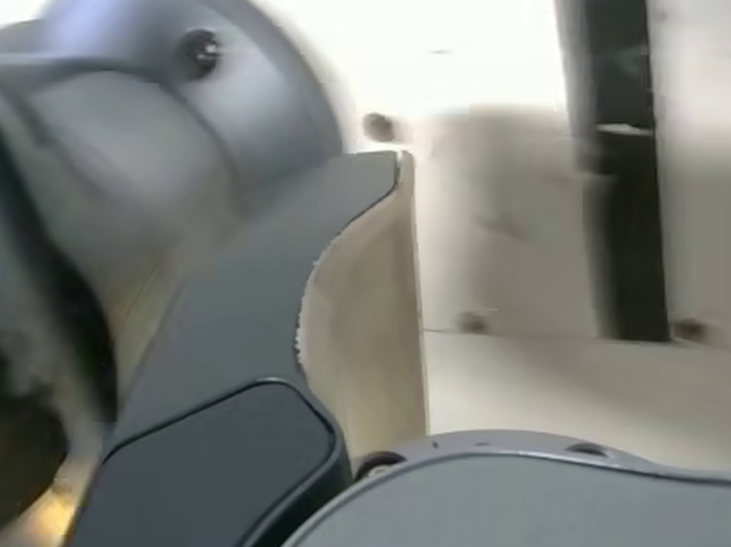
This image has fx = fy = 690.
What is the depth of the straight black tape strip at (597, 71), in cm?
15.6
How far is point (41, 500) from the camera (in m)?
0.14
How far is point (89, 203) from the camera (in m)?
0.15
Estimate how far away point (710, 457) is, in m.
0.22
